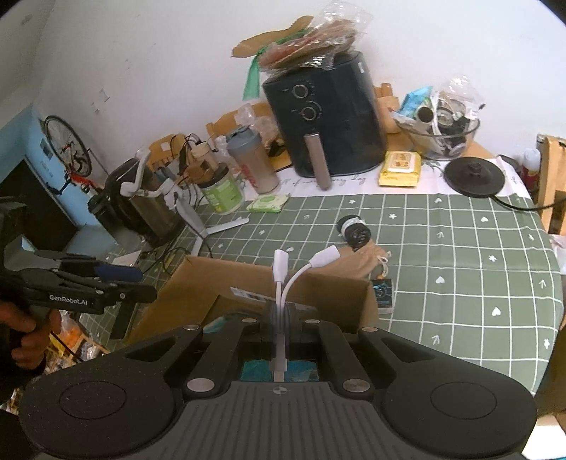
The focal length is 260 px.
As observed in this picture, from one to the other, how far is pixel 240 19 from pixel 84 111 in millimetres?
1504

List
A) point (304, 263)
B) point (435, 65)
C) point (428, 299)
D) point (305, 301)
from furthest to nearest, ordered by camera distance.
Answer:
point (435, 65)
point (304, 263)
point (428, 299)
point (305, 301)

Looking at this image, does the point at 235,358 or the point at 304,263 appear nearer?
the point at 235,358

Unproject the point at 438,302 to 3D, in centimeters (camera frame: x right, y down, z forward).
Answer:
(23.6, 8.2, 33.5)

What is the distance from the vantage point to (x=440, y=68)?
1.830 feet

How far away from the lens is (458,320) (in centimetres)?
30.2

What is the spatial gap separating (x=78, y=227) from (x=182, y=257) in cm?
402.2

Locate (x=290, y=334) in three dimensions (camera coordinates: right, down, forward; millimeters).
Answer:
(5, 35, 100)

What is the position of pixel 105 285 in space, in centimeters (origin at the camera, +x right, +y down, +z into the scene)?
(-15.0, 3.4, 19.3)

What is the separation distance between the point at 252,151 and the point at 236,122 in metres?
0.545

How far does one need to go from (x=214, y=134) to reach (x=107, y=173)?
4.215ft

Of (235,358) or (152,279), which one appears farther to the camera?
(152,279)

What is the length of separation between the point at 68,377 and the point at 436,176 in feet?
2.138

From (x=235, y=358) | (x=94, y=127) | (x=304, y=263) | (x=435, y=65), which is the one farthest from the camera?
(x=94, y=127)

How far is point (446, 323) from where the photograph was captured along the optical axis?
1.012 ft

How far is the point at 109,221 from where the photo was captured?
72.3 centimetres

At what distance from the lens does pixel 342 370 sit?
6.1cm

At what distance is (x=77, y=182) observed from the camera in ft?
6.095

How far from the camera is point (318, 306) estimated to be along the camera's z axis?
28.9 centimetres

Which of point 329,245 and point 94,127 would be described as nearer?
point 329,245

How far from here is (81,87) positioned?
4.025 ft

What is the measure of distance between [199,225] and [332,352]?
0.601m

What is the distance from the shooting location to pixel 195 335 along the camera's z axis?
84 mm
